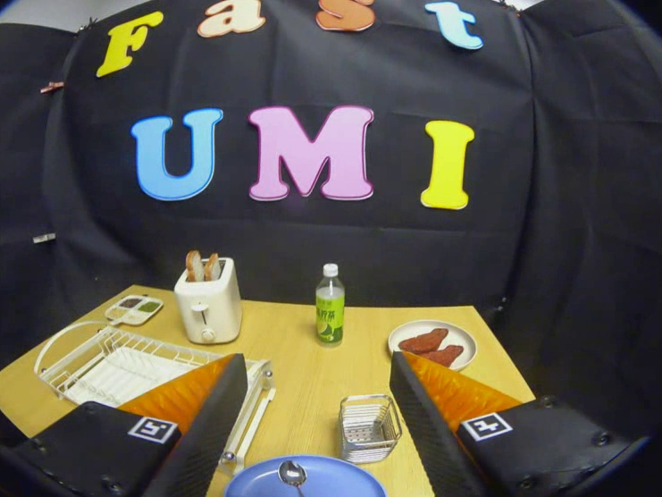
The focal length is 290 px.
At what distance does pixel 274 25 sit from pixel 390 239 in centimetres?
84.6

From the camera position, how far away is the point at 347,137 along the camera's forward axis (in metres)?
0.740

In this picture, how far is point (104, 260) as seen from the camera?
82.9 centimetres

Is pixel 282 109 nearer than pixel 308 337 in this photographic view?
No

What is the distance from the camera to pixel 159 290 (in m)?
0.820

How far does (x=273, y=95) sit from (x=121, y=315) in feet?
2.700

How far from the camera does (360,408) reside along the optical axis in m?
0.394

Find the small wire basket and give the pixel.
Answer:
(369, 427)

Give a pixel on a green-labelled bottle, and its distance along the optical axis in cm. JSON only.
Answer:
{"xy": [330, 307], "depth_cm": 57.3}

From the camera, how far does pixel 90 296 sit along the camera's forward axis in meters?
0.854

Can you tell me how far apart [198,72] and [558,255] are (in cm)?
128.8

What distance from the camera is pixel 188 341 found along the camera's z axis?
0.593 metres

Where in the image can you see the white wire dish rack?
[128, 365]

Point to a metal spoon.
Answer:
(299,486)

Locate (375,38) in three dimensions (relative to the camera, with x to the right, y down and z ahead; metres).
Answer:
(0.140, -0.714, 0.645)

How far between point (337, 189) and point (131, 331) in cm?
70.8

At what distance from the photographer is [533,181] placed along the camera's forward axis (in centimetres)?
78.9

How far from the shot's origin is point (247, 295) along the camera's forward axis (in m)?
0.879

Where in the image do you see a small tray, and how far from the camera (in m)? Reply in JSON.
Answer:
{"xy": [135, 309], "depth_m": 0.676}

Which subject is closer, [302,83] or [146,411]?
[146,411]

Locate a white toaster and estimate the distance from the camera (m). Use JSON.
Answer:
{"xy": [208, 307], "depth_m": 0.550}

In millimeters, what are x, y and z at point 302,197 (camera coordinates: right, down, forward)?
(-78, -161, 786)

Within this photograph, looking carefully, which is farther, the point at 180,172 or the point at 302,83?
the point at 180,172
